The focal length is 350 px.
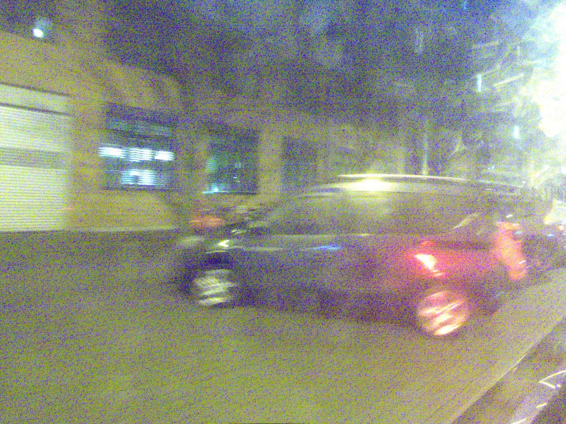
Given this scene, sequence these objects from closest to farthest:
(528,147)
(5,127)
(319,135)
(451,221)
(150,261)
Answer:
(451,221)
(150,261)
(5,127)
(319,135)
(528,147)

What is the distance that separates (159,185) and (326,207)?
8.68 metres

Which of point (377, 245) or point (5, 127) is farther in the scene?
point (5, 127)

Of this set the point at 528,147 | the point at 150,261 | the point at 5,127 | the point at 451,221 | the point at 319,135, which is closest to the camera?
the point at 451,221

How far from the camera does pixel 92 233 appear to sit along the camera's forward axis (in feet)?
31.8

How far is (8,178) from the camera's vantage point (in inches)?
350

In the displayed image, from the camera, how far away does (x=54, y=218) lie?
9.66 metres

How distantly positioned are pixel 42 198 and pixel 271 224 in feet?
26.4

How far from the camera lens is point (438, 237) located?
4109 millimetres

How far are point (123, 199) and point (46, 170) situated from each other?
85.7 inches

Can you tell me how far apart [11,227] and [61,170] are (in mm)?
1899

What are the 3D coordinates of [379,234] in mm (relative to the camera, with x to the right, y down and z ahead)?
(1145, 256, 4243)

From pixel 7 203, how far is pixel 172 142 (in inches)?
198

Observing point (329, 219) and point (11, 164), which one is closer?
point (329, 219)

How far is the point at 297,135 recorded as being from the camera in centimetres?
1573

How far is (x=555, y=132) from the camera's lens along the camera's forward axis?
152 feet

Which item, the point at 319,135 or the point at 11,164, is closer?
the point at 11,164

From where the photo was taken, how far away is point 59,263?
20.5ft

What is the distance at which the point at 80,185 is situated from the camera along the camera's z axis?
32.5ft

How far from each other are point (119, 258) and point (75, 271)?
3.49 ft

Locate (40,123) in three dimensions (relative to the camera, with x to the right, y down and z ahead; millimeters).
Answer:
(-6648, -2331, 9355)

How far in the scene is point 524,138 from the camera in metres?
38.9

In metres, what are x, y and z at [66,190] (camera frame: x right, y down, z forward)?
(-6.21, -0.60, 9.83)
